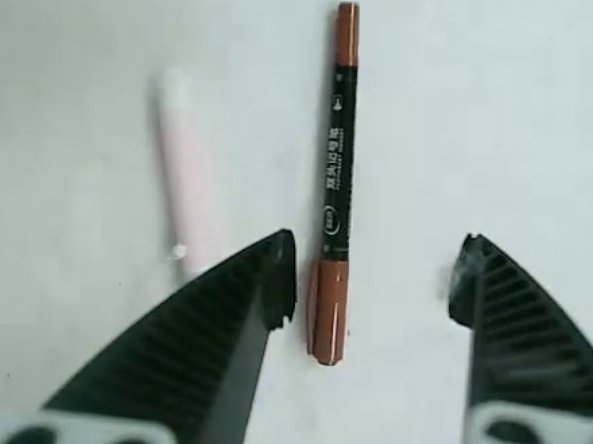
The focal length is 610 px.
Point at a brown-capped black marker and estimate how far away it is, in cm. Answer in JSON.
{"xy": [334, 166], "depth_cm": 24.7}
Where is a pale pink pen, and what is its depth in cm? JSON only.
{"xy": [189, 180], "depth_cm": 24.0}
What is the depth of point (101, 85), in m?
0.23
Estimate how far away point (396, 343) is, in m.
0.26
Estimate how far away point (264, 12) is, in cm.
24.4
